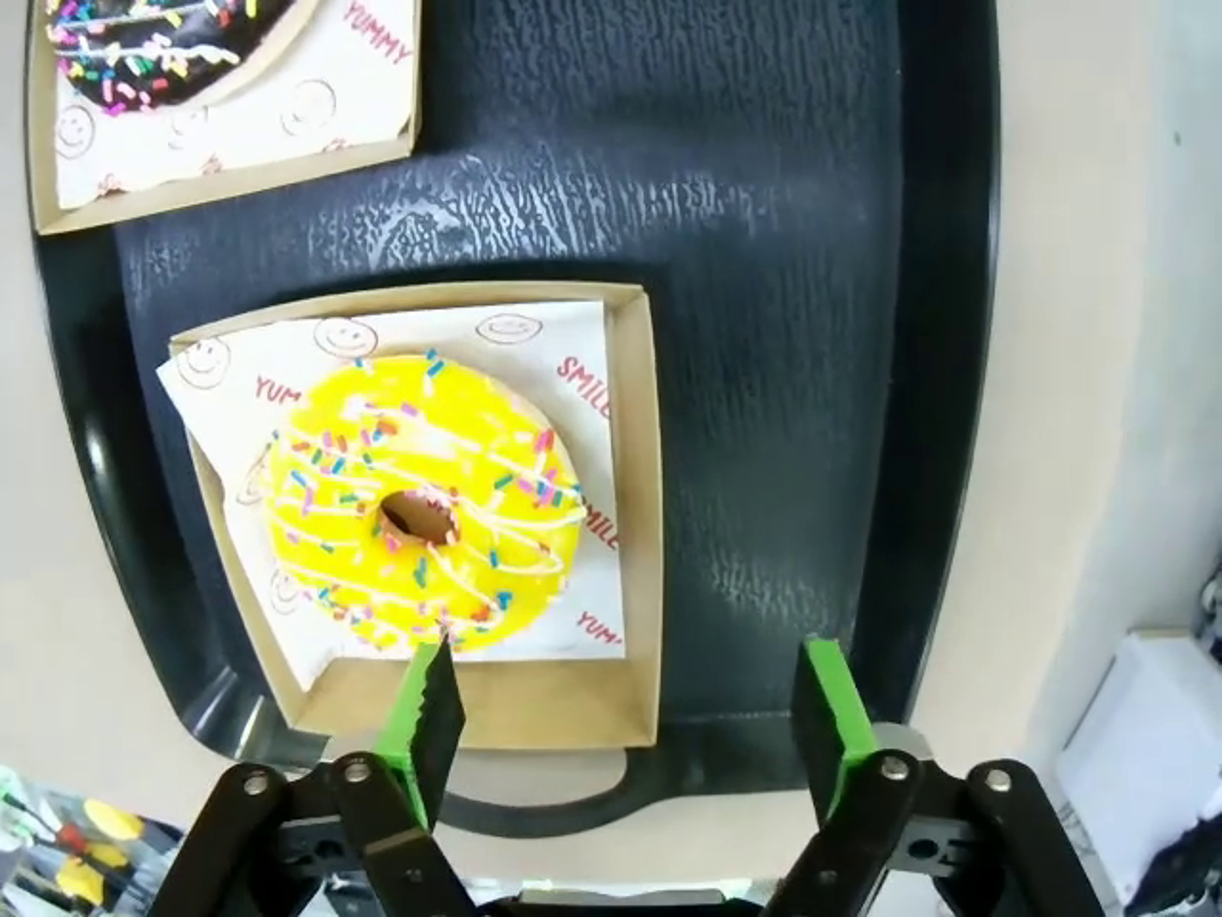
Which of the yellow donut at <422, 428> or the dark sprinkled donut at <134, 56> would come nearer the other if slid leftward in the camera's view? The yellow donut.
Someone faces the lens and wants the yellow donut at <422, 428>. Starting from the dark sprinkled donut at <134, 56>, which way should they reach, their left or right? Left.
